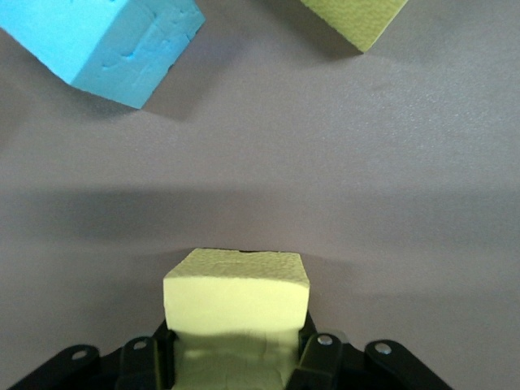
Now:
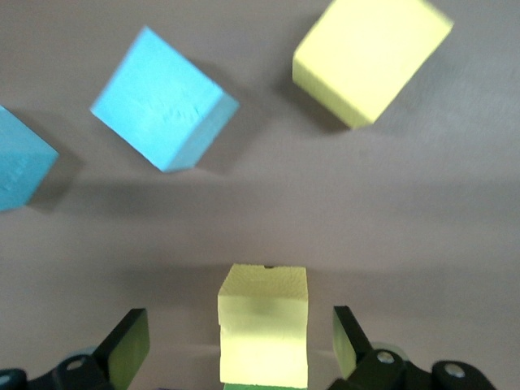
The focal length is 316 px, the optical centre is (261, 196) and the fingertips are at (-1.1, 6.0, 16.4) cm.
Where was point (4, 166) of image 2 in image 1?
out of view
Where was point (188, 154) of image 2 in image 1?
[119, 71]
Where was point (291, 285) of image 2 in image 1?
[281, 268]
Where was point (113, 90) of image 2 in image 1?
out of view
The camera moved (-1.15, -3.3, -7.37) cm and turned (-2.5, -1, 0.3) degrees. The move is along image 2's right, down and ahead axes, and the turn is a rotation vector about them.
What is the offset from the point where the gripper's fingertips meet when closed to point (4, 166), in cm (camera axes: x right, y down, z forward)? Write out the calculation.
In image 1: out of view, so can't triangulate
Depth: about 21.9 cm
Right of the camera: about -18.1 cm
Down from the camera: about -2.1 cm
From the fingertips = (right, down, depth) - fingertips = (-18.1, -2.1, 21.9) - (-1.1, 6.0, 16.4) = (-17.0, -8.1, 5.5) cm
Between the fingers? no
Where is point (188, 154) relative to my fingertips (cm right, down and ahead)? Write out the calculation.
In image 1: (119, 71)
Lens distortion: small
Without the rotation = (119, 71) rotated by (2.5, 1, -0.3) degrees = (122, 57)
Disparity in y = 57 - 154 = -97 px
Pixels from centre = 57 - 196 = -139 px
Depth = (focal length * move down - pixels from centre * move ahead) / disparity = (316 * (-3.3) - (-139) * (-7.37)) / (-97) = (-1042.8 - 1024.43) / (-97) = -2067.23 / (-97) = 21.3 cm
Right of the camera = (x - centre x) * depth / focal length = (188 - 261) * 21.3 / 316 = -4.9 cm
Down from the camera = (y - centre y) * depth / focal length = (154 - 196) * 21.3 / 316 = -2.8 cm
From the fingertips = (right, down, depth) - fingertips = (-4.9, -2.8, 21.3) - (-1.1, 6.0, 16.4) = (-3.8, -8.8, 4.9) cm
Between the fingers? no
